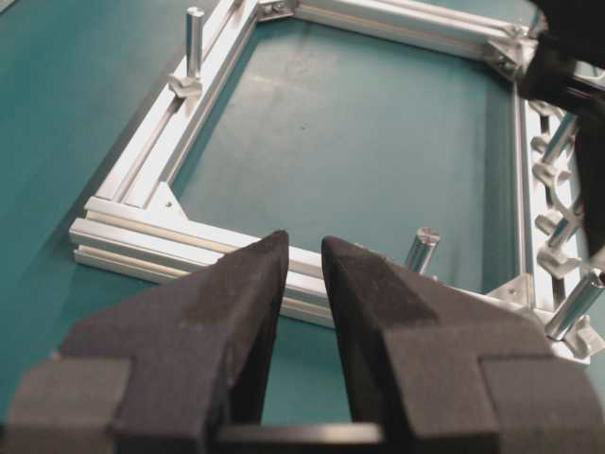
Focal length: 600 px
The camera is 305 mm above the tabletop.
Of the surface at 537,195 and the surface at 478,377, the surface at 537,195 is lower.
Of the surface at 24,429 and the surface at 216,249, the surface at 216,249 is lower.
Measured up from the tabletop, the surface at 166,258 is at 22 mm.
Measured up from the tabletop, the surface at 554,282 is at 18 mm.
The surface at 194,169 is 0 mm above the tabletop.
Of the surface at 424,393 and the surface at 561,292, the surface at 561,292 is lower.
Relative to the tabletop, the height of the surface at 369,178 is 0 mm.
